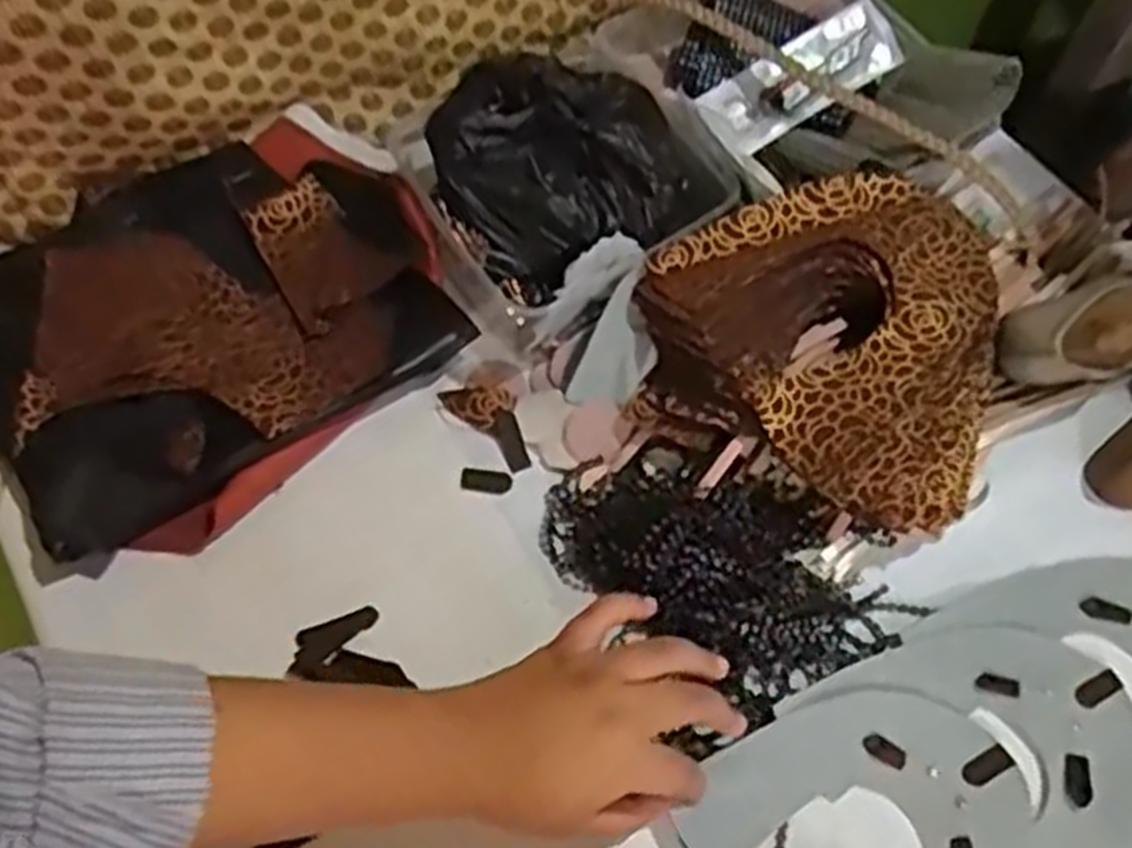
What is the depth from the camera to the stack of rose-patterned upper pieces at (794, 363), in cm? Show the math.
Edges: (636, 305), (999, 305)
True span parallel to the image plane ≈ 19.4 cm
Span in pixels = 999 - 636 = 363 px
Focal length ≈ 1020 px
Distance = focal length × true span / span in pixels = 1020 × 19.4 / 363 = 54.5 cm
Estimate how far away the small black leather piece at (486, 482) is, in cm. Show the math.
Edges: (460, 478), (512, 485)
True span parallel to the image plane ≈ 2.9 cm
Span in pixels = √((512 - 460)² + (485 - 478)²) = 52 px
Distance = focal length × true span / span in pixels = 1020 × 2.9 / 52 = 56.9 cm
